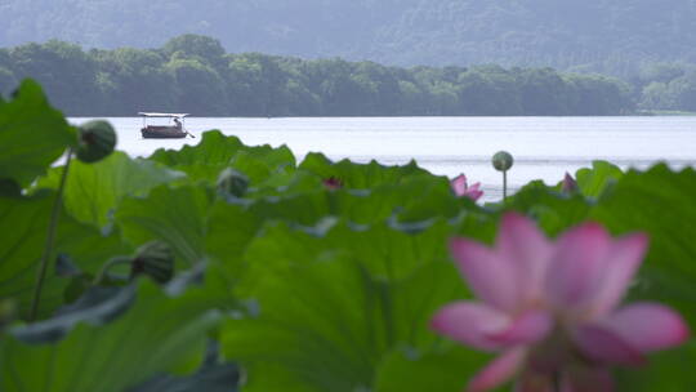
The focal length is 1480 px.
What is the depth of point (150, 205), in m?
3.233
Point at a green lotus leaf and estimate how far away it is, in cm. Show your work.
Position in the image: (106, 185)
Opposite edges: (36, 187), (183, 174)
Apparent size = sqrt((183 - 36)**2 + (187 - 174)**2) = 148 px
Real size ~ 33.6 cm
Distance = focal length * real size / apparent size = 1480 * 33.6 / 148 = 336.0 cm
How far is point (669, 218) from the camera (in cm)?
307.0
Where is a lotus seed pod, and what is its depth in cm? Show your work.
Position in the image: (154, 262)
Opposite edges: (130, 263), (173, 261)
Apparent size = sqrt((173 - 130)**2 + (263 - 261)**2) = 43 px
Real size ~ 8.9 cm
Distance = focal length * real size / apparent size = 1480 * 8.9 / 43 = 306.3 cm
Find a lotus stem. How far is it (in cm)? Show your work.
Position in the image: (49, 240)
Opposite edges: (30, 321), (71, 147)
Apparent size = sqrt((71 - 30)**2 + (321 - 147)**2) = 179 px
Real size ~ 37.8 cm
Distance = focal length * real size / apparent size = 1480 * 37.8 / 179 = 312.5 cm
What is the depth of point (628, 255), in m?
2.917
